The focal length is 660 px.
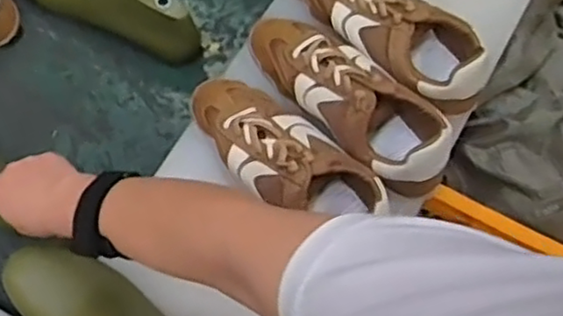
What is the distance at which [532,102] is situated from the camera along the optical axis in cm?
86.8

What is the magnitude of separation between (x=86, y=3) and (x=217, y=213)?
0.40 metres

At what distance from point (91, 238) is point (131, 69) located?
12.25 inches

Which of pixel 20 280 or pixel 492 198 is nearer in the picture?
pixel 20 280

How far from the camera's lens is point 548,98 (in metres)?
0.89

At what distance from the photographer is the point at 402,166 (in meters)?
0.62

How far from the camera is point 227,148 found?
0.62 meters

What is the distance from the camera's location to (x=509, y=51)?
2.768ft

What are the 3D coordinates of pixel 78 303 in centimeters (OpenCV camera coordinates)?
(-17.8, 12.8, 56.2)

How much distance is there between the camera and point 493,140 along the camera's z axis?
87.2 centimetres

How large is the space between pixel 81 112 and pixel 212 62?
15.7cm

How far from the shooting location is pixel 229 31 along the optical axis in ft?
2.52

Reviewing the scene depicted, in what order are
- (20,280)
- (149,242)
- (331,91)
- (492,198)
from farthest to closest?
(492,198)
(331,91)
(20,280)
(149,242)

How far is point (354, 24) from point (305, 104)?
3.85 inches

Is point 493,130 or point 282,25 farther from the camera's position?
point 493,130

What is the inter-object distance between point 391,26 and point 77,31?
1.149 ft

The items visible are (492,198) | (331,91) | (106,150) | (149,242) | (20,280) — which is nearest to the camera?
(149,242)

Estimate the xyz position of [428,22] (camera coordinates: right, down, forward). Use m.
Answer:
(0.145, -0.135, 0.680)

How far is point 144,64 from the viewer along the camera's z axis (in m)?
0.74

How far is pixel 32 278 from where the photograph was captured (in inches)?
22.19

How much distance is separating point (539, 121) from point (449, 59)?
0.21m

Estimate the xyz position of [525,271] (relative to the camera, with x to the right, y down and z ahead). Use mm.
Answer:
(94, 45, 266)
